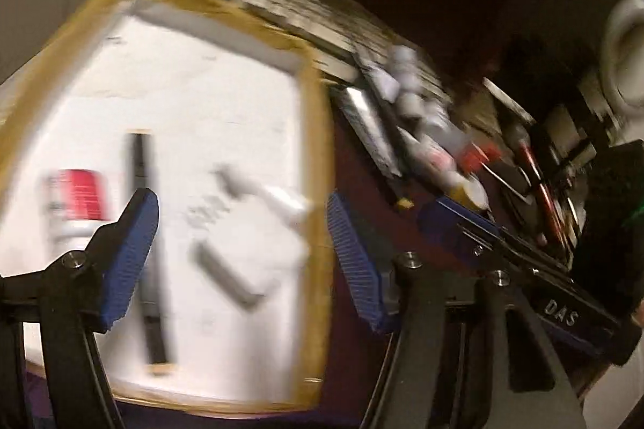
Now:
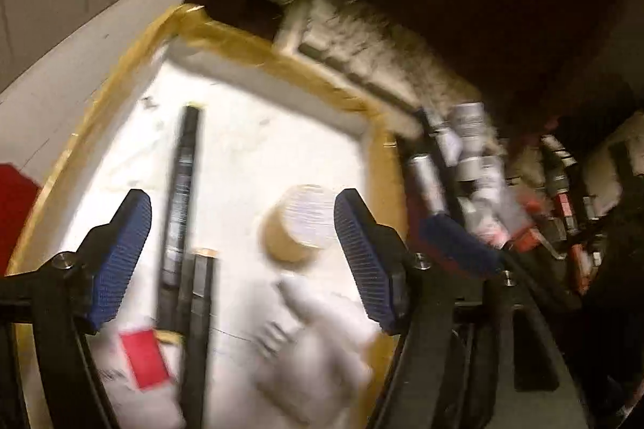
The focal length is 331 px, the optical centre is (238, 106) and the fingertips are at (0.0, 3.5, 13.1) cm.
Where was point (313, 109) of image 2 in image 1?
[251, 48]
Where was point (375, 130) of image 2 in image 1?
[309, 65]
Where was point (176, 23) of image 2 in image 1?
out of view
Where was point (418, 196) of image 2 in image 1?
[357, 124]
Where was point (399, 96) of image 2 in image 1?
[334, 45]
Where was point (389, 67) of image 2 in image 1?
[325, 23]
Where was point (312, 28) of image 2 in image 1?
out of view
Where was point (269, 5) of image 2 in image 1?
out of view
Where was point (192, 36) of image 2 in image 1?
out of view
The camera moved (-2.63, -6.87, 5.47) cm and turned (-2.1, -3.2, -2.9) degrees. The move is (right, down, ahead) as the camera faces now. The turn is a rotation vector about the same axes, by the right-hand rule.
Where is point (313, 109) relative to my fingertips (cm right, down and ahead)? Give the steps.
Same point in image 1: (251, 48)
Lens distortion: small
Corrected for the turn = (251, 48) rotated by (2.1, 3.2, 2.9) degrees = (273, 36)
Parallax in y = 36 - 109 = -73 px
Pixels from centre = 36 - 106 = -70 px
Depth = (focal length × move down - pixels from centre × move ahead) / parallax = (331 × (-6.87) - (-70) × 5.47) / (-73) = (-2273.97 - (-382.9)) / (-73) = -1891.07 / (-73) = 25.9 cm
Right of the camera = (x - centre x) × depth / focal length = (313 - 238) × 25.9 / 331 = 5.9 cm
Down from the camera = (y - centre y) × depth / focal length = (109 - 106) × 25.9 / 331 = 0.2 cm
Offset = (right, down, depth) - fingertips = (5.9, 0.2, 25.9) - (0.0, 3.5, 13.1) = (5.9, -3.3, 12.8) cm
Would closing now pinch that exact spot? no
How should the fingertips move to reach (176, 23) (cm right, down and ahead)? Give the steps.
Same point in image 1: out of view, so can't triangulate
Depth by eye ≈ 23.4 cm
Right of the camera ≈ -4.6 cm
Down from the camera ≈ -6.0 cm
Offset = (right, down, depth) - fingertips = (-4.6, -6.0, 23.4) - (0.0, 3.5, 13.1) = (-4.6, -9.5, 10.3) cm
Would closing now pinch that exact spot? no
